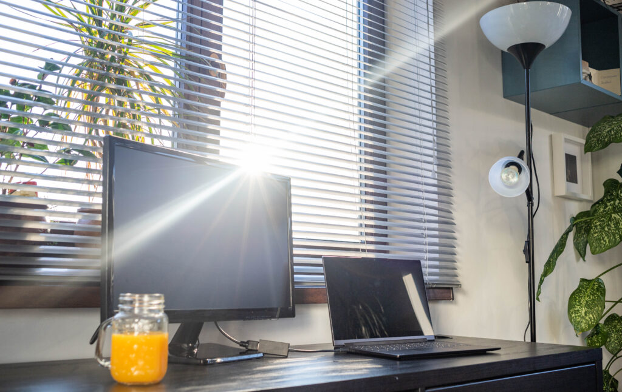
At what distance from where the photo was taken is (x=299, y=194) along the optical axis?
1798mm

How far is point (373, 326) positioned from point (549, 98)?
164 cm

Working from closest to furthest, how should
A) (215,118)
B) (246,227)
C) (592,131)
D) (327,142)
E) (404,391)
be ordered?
(404,391), (246,227), (215,118), (327,142), (592,131)

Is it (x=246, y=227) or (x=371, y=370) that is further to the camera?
(x=246, y=227)

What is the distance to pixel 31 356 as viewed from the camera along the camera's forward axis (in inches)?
46.9

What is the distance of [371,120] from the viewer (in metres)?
2.06

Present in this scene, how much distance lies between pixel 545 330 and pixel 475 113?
1074 mm

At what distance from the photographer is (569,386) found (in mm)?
1401

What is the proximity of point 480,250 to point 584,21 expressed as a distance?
149 centimetres

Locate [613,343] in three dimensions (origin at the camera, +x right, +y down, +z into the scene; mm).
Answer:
(1357, 663, 2420)

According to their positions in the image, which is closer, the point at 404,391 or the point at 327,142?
the point at 404,391

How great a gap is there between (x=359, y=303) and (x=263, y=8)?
109 cm

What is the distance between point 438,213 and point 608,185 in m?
0.93

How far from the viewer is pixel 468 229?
226 cm

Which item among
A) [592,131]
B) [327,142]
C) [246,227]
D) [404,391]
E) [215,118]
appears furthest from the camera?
[592,131]

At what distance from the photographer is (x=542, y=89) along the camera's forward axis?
2.45 meters

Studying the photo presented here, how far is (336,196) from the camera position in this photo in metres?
1.96

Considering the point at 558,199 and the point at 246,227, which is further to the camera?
the point at 558,199

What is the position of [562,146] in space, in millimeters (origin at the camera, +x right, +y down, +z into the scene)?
(1293, -254, 2773)

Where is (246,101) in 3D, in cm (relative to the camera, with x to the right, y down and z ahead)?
(-21, -31, 178)

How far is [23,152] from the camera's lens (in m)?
1.24

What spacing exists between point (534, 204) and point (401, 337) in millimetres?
1382

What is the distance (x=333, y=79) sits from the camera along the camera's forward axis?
210 cm
